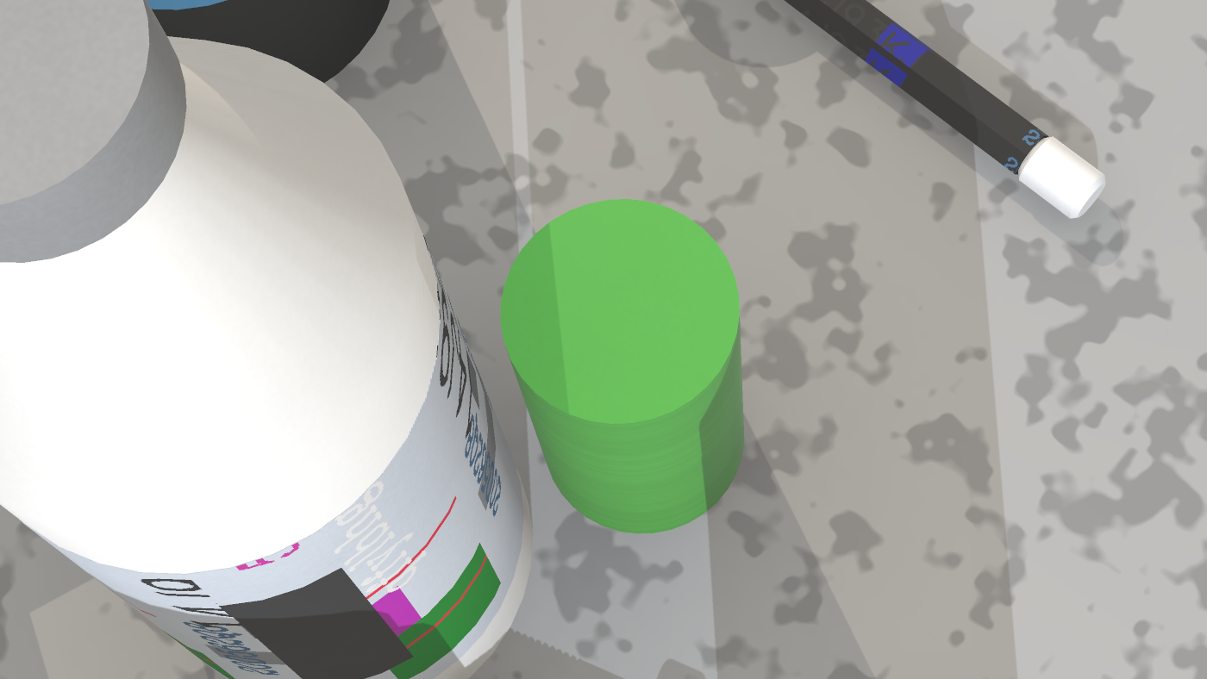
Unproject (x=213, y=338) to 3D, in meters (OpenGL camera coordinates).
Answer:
(-0.040, 0.000, -0.218)

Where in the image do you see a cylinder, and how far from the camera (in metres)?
(629, 362), 0.305 metres

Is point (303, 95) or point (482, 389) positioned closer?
point (303, 95)

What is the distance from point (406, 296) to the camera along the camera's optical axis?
0.240 meters

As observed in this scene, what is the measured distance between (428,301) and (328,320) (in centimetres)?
2.4

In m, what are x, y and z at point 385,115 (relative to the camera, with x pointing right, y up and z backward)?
(-0.040, 0.041, -0.391)

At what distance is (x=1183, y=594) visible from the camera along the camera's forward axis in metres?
0.351

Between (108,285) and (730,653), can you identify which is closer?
(108,285)

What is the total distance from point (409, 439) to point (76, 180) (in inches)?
2.96

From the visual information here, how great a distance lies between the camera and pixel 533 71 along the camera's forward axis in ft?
1.284

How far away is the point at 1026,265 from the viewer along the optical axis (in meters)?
0.372

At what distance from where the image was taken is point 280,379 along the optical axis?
0.743ft

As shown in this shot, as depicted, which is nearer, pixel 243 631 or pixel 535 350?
pixel 243 631

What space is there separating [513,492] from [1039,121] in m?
0.121

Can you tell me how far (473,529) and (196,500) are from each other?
79mm

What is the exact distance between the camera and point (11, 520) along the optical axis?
37.0cm

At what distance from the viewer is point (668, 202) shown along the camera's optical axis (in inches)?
14.99

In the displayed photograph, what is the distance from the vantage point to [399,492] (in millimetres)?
263
